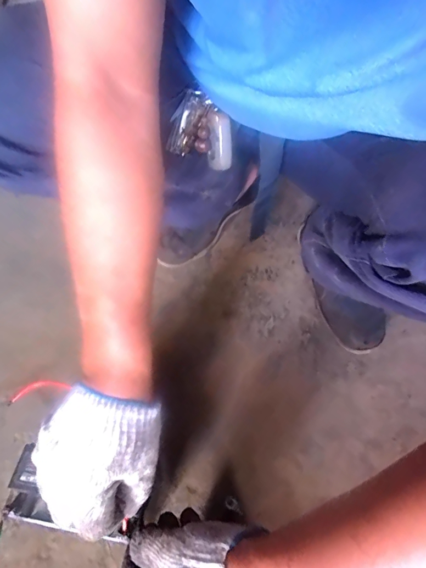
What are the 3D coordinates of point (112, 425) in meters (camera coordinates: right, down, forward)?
(-0.078, 0.111, 0.272)

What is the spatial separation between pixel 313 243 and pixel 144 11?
352 mm

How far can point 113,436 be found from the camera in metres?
0.27

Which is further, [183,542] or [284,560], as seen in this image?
[183,542]

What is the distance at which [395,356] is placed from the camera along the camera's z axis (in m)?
0.53

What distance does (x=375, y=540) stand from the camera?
21.8 cm

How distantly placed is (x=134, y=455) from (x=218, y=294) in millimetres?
345

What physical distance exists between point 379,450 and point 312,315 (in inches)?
8.09

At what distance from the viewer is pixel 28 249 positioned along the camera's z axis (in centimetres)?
60.9

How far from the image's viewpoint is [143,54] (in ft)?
0.85

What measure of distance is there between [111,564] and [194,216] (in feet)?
1.50

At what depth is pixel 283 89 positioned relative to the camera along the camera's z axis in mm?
248

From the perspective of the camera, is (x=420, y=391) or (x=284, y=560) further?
(x=420, y=391)

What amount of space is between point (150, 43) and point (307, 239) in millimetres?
344

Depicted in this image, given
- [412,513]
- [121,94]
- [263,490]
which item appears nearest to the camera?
[412,513]

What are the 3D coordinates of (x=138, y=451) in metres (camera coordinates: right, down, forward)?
(-0.060, 0.136, 0.282)

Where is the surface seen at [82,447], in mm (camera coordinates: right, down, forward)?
(-100, 126, 267)

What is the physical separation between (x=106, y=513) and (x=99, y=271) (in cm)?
19.0

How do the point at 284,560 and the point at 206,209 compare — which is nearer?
the point at 284,560

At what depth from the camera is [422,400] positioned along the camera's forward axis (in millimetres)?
483

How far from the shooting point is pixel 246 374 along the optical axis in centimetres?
51.0

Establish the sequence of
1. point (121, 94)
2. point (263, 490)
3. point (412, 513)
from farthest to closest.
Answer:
point (263, 490) → point (121, 94) → point (412, 513)

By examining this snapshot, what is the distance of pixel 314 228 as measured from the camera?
52.3 cm
